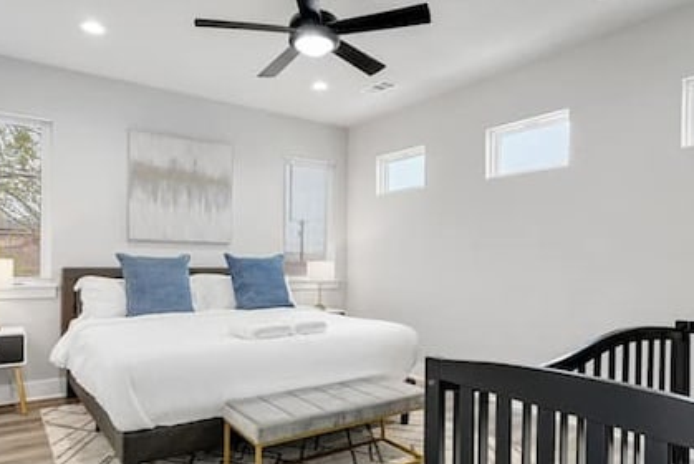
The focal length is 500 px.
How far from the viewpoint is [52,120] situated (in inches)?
168

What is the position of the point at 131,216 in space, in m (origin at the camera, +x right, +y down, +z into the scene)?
(-1.94, -0.13, 4.57)

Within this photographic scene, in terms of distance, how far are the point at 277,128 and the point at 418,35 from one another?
2.28 metres

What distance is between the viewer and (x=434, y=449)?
997 millimetres

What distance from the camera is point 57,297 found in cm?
419

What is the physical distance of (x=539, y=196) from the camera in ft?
12.8

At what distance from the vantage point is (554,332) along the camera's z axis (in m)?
3.71

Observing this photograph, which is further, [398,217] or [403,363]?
[398,217]

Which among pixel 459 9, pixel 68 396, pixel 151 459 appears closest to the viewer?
pixel 151 459

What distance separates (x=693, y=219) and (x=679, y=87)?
0.82 metres

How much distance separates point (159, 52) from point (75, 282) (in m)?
1.98

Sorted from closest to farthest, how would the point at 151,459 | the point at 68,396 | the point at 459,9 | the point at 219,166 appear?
the point at 151,459 → the point at 459,9 → the point at 68,396 → the point at 219,166

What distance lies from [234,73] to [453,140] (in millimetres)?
1988

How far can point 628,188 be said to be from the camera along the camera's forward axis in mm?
3350

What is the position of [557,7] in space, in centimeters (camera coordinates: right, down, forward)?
(128, -136, 319)

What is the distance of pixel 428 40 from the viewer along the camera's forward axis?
3.68 meters

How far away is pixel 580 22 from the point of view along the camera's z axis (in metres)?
3.36

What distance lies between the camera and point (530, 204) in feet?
13.0

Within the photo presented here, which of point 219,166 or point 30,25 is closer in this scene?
point 30,25

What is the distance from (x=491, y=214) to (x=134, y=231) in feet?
10.3

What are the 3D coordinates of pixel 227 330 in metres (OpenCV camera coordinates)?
(-0.76, 0.64, 3.18)

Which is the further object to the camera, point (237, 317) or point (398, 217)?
point (398, 217)

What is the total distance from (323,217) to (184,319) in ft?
8.08
